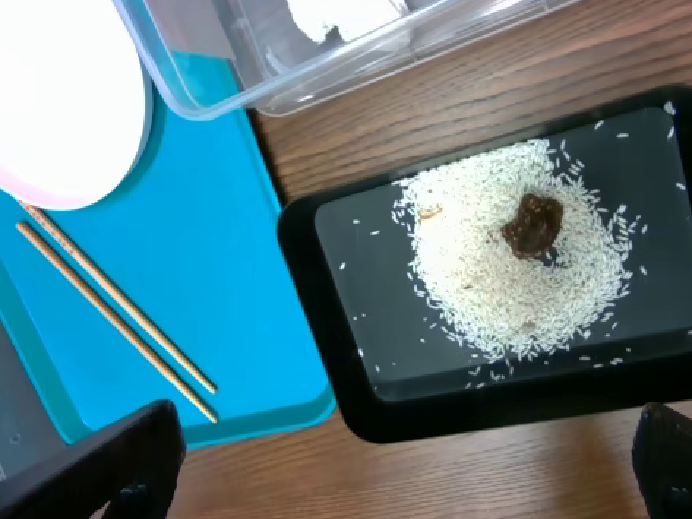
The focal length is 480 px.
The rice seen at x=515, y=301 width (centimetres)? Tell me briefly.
About 12.8 cm across.

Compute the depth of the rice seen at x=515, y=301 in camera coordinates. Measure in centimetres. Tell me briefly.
About 33.3 cm from the camera.

